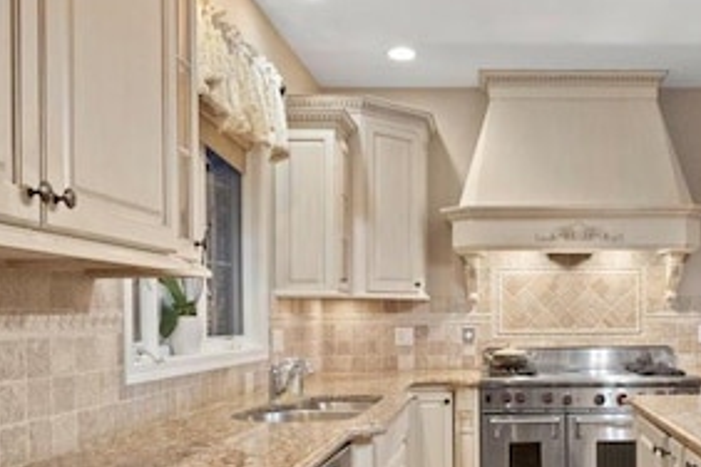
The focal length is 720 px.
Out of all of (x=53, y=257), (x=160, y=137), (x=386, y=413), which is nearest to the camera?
(x=53, y=257)

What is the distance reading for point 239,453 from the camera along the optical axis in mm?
1869

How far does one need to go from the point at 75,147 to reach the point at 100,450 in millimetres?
898

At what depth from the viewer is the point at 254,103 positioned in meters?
3.13

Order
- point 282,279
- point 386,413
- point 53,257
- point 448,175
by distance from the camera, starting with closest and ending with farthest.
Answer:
point 53,257
point 386,413
point 282,279
point 448,175

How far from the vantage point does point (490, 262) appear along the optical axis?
181 inches

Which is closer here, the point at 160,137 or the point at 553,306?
the point at 160,137

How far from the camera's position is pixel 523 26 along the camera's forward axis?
3.83 meters

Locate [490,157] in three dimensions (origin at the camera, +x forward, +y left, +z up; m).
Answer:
(4.34, -0.86, 0.45)

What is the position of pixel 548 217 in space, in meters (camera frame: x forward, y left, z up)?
(4.09, -1.16, 0.10)

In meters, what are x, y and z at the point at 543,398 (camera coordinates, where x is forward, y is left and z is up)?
(3.80, -1.07, -0.92)

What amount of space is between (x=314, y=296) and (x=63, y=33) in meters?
2.68

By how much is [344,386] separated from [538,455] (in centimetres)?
115

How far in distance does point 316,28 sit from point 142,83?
2.48m

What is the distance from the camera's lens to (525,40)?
4.01 m

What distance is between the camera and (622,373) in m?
4.01

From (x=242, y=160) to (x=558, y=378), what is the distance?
202 centimetres

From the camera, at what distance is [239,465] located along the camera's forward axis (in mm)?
1711

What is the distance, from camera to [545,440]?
3.77 m

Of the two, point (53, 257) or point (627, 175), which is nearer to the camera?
point (53, 257)

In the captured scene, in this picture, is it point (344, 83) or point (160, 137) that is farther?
point (344, 83)

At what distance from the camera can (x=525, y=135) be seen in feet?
14.1

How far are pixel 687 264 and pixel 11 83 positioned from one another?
4063mm
